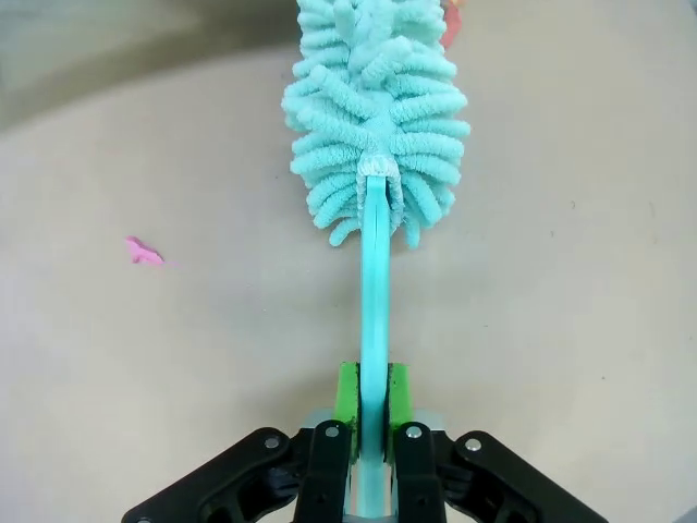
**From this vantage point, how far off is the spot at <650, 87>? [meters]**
0.188

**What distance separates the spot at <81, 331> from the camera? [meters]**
0.215

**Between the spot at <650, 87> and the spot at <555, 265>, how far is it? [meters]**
0.158

